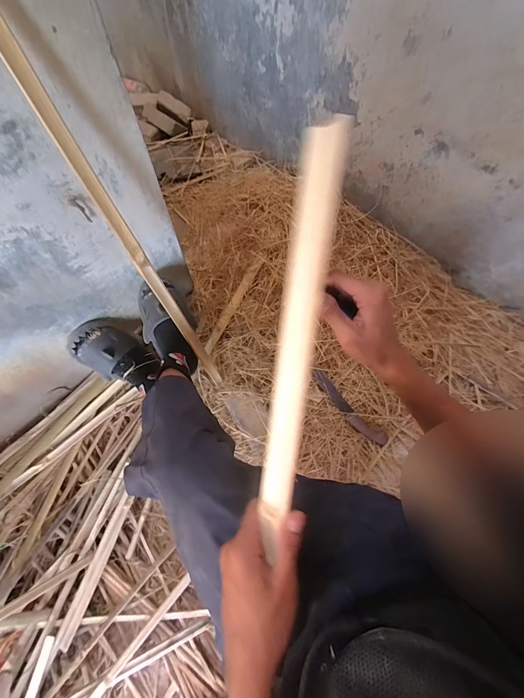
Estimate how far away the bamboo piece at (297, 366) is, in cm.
27.7
